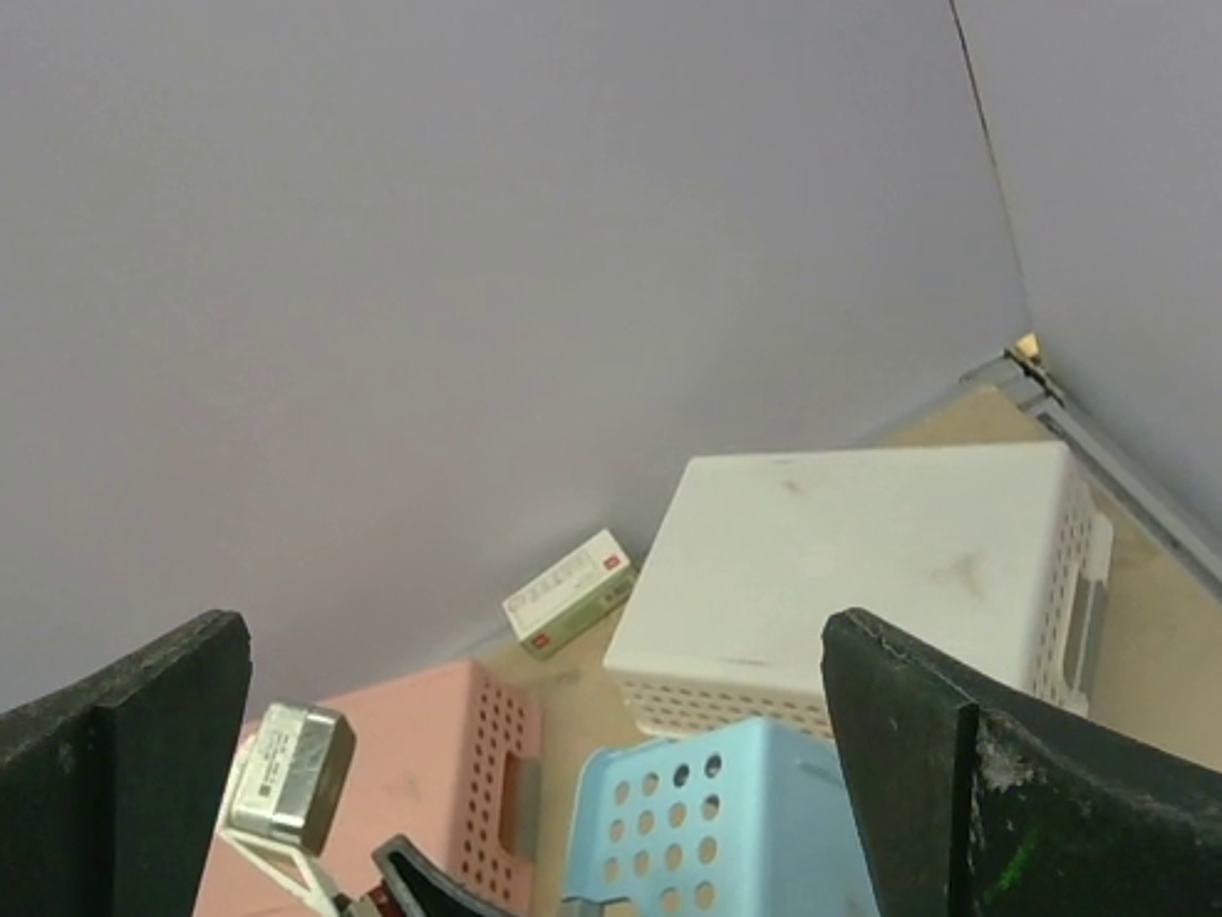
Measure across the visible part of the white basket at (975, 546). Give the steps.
True size ≈ 29.9 cm
Opposite edges: (630, 603), (1103, 583)
Apparent size = √((1103 - 630)² + (603 - 583)²) = 473 px
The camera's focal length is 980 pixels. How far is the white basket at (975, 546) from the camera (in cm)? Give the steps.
Depth = focal length · true size / apparent size = 980 · 29.9 / 473 = 61.9 cm
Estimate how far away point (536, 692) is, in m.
0.793
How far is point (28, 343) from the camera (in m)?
0.658
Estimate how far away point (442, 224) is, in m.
0.650
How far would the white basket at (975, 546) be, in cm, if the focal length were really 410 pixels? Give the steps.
Depth = focal length · true size / apparent size = 410 · 29.9 / 473 = 25.9 cm
